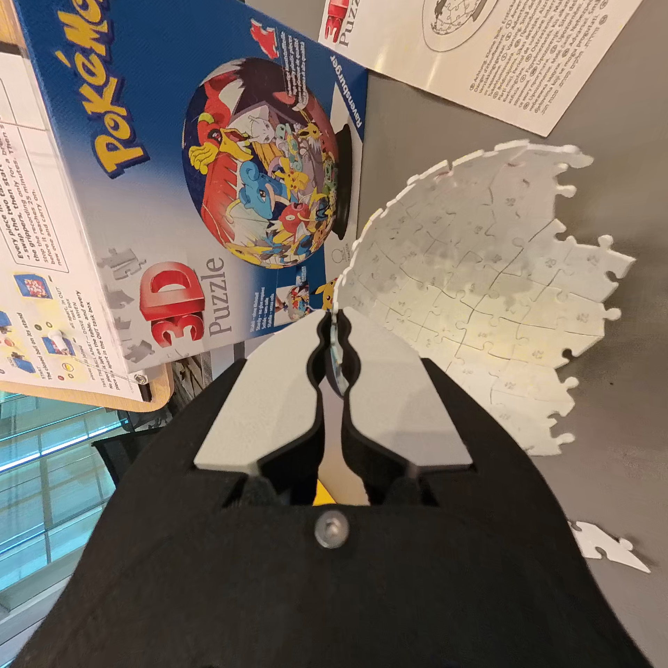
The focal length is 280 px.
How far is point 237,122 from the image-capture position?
163 millimetres

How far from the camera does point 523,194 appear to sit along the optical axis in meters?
0.128

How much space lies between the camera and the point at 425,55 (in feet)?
0.585

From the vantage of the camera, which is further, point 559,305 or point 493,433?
point 559,305

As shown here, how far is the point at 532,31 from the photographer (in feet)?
0.461

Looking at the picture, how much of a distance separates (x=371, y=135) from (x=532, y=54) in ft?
0.352

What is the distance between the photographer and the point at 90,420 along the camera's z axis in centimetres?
488.7

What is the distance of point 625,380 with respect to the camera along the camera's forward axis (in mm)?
147

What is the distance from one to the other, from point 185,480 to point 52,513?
605.4 cm

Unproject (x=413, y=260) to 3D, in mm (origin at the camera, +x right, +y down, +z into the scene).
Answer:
(48, -45, 170)

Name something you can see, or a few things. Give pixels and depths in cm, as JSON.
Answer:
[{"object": "instruction sheet", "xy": [506, 54], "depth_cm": 15.0}, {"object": "grey bench", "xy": [614, 488], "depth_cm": 16.1}, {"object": "half-built puzzle ball", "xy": [480, 296], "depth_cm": 17.7}, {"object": "blue puzzle box", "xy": [181, 162], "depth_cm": 15.1}]

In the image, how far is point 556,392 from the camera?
14.3cm

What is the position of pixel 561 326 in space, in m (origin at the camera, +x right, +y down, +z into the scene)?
(0.123, -0.004, 0.152)

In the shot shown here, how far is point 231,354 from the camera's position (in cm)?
59.5

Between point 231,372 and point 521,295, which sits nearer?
point 231,372

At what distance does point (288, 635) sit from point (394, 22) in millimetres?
295

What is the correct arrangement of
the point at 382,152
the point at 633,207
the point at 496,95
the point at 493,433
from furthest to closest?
the point at 382,152 > the point at 496,95 > the point at 633,207 > the point at 493,433

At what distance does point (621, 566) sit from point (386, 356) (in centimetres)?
21.6
